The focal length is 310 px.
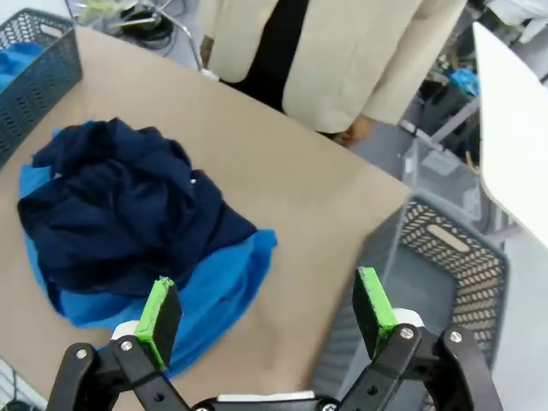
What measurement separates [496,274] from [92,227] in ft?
1.786

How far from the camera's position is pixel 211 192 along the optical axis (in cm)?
31.9

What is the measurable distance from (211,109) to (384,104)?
0.385m

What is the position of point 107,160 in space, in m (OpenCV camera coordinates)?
(-0.170, -0.054, 0.284)

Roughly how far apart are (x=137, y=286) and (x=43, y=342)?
225mm

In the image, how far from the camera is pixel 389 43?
0.505 m

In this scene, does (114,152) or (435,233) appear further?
(435,233)

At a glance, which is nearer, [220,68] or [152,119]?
[152,119]

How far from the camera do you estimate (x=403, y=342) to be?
0.292 feet

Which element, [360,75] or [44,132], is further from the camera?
[360,75]

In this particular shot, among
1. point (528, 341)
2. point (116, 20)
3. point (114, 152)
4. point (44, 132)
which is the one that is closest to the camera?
point (114, 152)

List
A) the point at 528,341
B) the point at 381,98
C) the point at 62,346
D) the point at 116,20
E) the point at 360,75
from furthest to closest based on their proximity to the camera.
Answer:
the point at 116,20
the point at 528,341
the point at 381,98
the point at 360,75
the point at 62,346

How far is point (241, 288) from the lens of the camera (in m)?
0.371

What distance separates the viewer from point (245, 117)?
517 millimetres

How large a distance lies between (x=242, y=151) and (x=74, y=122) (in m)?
0.303

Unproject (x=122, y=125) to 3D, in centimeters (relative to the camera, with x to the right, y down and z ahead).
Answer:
(-17.0, -9.8, 31.0)

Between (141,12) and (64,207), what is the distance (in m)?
2.159

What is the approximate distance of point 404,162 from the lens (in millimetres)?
1714

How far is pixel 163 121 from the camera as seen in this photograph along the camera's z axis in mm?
481

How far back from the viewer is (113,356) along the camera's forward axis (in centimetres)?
8.9

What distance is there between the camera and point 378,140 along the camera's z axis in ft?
5.886

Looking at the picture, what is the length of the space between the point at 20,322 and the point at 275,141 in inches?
19.41

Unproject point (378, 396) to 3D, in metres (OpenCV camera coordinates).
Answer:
(0.028, 0.050, 0.072)
